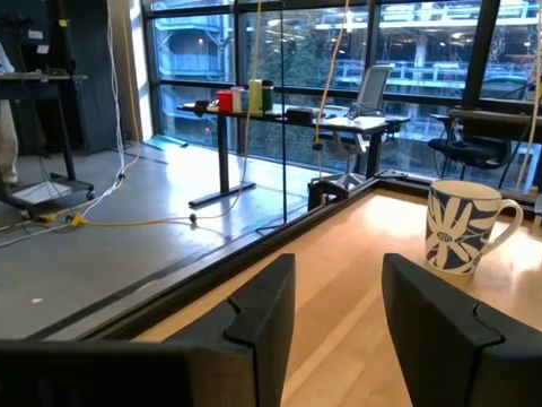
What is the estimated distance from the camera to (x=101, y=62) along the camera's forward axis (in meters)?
4.200

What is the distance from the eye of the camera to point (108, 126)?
172.85 inches

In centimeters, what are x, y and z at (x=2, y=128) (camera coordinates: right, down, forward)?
(-203.7, -57.1, 291.0)

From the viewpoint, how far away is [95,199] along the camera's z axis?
119.88 inches

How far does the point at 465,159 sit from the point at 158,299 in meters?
2.775

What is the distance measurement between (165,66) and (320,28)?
6.753ft

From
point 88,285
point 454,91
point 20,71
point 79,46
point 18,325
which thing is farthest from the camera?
point 79,46

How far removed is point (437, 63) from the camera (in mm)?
2924

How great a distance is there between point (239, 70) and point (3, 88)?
2.031 metres

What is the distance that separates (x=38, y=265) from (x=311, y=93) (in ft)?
8.474

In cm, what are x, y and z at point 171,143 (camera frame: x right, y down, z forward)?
(-124.2, -75.5, 467.8)

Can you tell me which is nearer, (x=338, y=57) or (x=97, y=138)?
(x=338, y=57)

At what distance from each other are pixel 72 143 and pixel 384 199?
13.921ft

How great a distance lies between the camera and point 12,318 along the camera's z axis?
1678 mm

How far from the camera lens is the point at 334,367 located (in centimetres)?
32.1

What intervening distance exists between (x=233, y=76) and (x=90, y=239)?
2367mm

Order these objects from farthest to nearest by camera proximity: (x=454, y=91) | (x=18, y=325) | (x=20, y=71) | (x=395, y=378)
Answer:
(x=20, y=71), (x=454, y=91), (x=18, y=325), (x=395, y=378)

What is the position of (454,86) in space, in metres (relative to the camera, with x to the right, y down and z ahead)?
(1.506, -0.959, 2.896)

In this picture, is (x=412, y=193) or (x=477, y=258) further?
(x=412, y=193)

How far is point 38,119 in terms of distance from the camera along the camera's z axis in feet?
12.378

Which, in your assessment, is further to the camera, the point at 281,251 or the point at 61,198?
the point at 61,198

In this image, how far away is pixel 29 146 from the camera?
12.554 feet

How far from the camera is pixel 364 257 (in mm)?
514
